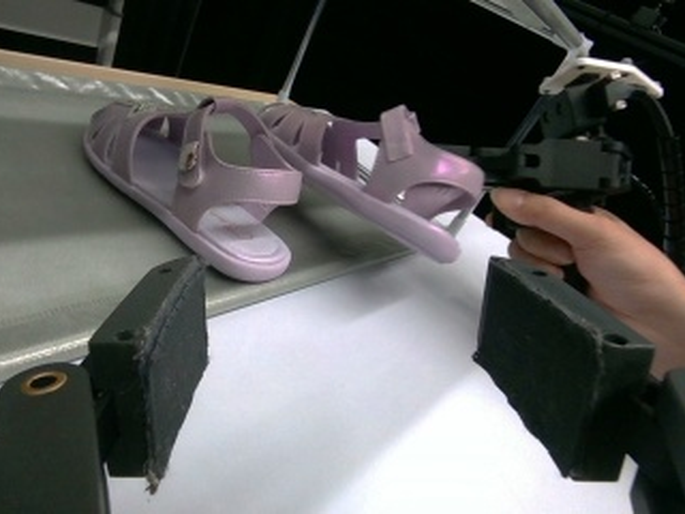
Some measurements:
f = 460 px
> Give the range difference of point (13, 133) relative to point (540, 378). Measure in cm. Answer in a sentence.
The difference in camera distance, point (13, 133) minus point (540, 378), is 17.6 centimeters.
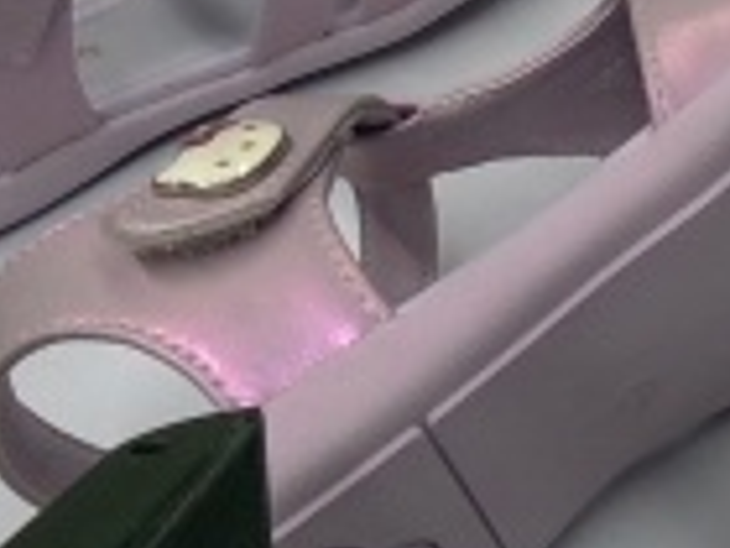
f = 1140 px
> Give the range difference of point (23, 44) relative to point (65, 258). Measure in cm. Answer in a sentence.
The difference in camera distance, point (23, 44) minus point (65, 258), is 9.8 centimeters.
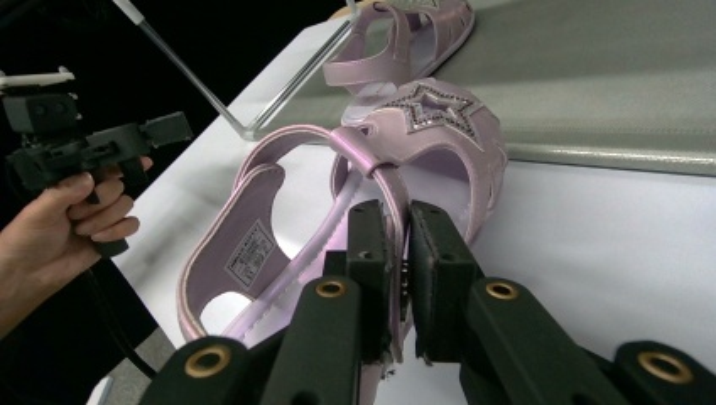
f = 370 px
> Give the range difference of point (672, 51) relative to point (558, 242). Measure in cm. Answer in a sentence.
The difference in camera distance, point (672, 51) minus point (558, 242), is 3.0 centimeters.
